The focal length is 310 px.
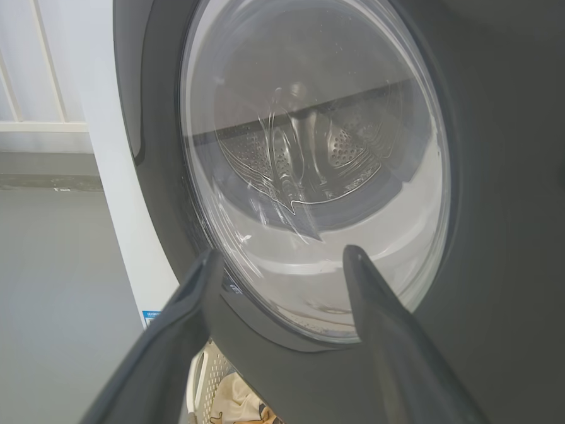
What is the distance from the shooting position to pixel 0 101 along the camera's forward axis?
109.0 centimetres

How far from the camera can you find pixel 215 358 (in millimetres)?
515

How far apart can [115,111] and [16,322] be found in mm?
589

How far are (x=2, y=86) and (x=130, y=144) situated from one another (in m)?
1.100

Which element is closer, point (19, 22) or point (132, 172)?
point (132, 172)

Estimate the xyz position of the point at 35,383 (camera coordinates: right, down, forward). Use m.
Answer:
(-0.441, 0.308, 0.561)

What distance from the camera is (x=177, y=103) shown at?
14.00 inches

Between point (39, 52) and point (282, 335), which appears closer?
point (282, 335)

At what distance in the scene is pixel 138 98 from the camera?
1.146 ft

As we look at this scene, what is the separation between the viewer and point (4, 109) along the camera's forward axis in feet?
3.623

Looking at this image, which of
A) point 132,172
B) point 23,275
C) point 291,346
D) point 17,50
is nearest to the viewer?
point 291,346

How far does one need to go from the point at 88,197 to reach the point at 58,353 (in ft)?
2.308

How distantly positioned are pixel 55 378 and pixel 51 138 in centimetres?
99.5

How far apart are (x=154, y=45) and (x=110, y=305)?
0.620 m

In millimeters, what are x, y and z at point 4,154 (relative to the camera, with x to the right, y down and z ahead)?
(-1114, -228, 1231)

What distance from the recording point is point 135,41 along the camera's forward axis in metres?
0.318

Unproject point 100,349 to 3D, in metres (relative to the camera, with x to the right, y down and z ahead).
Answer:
(-0.359, 0.271, 0.629)

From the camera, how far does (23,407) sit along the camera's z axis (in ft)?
1.722

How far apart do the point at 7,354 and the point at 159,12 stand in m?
0.700

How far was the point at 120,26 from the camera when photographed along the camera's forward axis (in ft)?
1.051

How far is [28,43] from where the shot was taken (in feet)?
3.278

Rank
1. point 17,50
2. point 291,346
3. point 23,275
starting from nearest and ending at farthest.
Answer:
1. point 291,346
2. point 23,275
3. point 17,50

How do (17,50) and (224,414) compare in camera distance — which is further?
(17,50)
